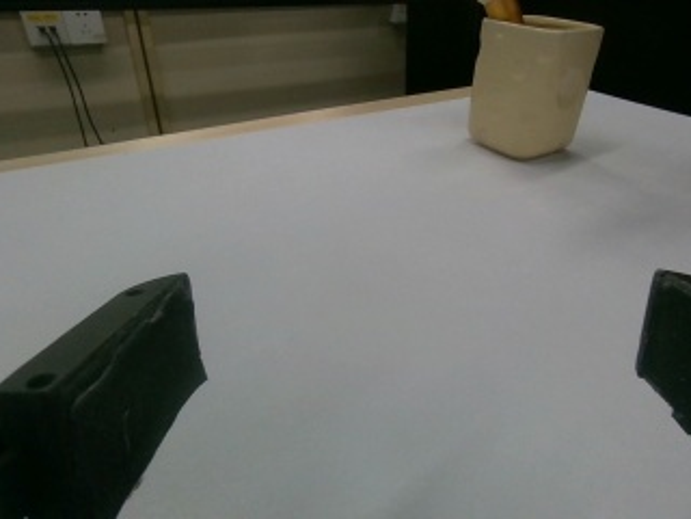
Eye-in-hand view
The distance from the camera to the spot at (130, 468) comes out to 2.7 in.
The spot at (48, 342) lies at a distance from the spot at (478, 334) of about 7.9 in.
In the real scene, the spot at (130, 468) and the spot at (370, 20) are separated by 71.4 in, point to point.
